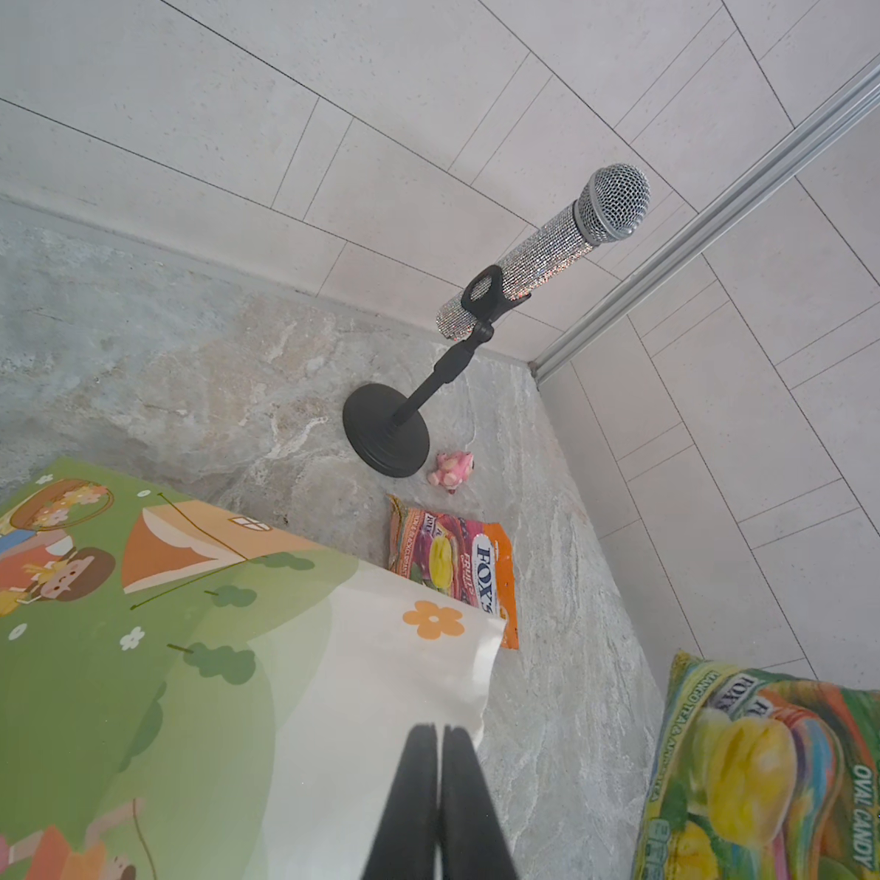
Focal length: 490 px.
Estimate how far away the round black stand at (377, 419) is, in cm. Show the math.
Real span ≈ 11.3 cm
Edges: (353, 391), (418, 469)
Span in the image = √((418 − 353)² + (469 − 391)²) = 102 px
Distance = focal length × real span ÷ span in the image = 490 × 11.3 ÷ 102 = 54.3 cm
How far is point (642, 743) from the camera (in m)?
0.62
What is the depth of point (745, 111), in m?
0.59
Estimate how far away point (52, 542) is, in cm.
22.7
